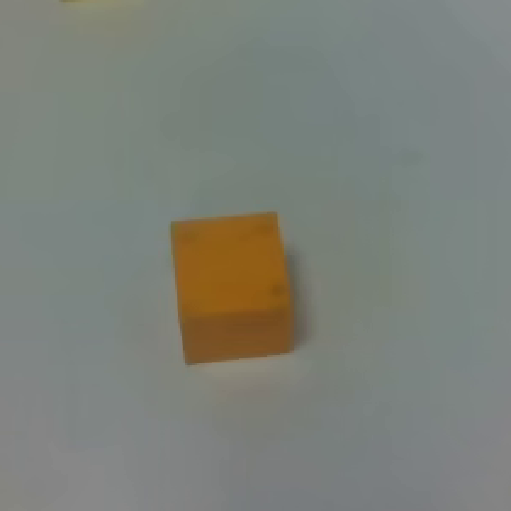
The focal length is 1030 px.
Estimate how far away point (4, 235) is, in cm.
41.5
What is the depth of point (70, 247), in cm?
41.1
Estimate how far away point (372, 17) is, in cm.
49.0
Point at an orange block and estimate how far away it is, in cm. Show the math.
Position in the image: (230, 287)
Edges: (226, 217), (240, 359)
Size in the image = sqrt((240 - 226)^2 + (359 - 217)^2) = 143 px
True size ≈ 5.2 cm
Distance = focal length * true size / size in the image = 1030 * 5.2 / 143 = 37.5 cm
